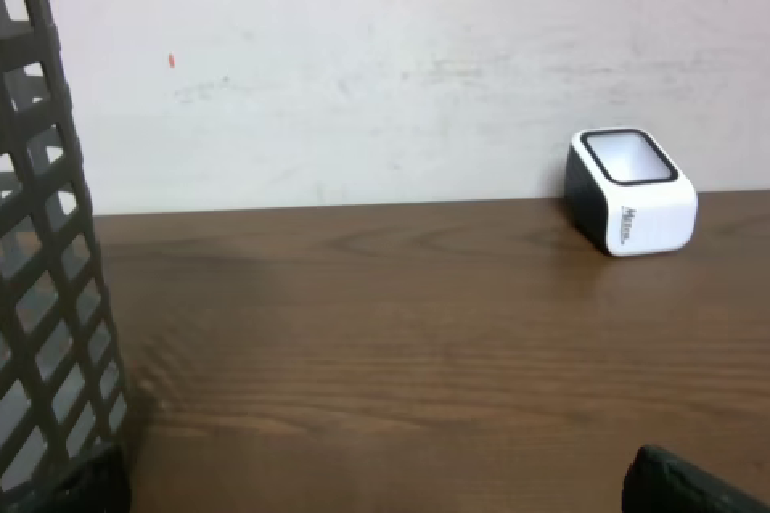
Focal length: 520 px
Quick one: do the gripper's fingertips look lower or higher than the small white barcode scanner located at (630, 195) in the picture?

lower

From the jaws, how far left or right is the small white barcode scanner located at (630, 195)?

right: 0.224 meters

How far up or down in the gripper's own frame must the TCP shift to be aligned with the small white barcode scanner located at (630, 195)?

down: 0.053 meters

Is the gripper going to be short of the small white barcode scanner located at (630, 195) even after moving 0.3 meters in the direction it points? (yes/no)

yes

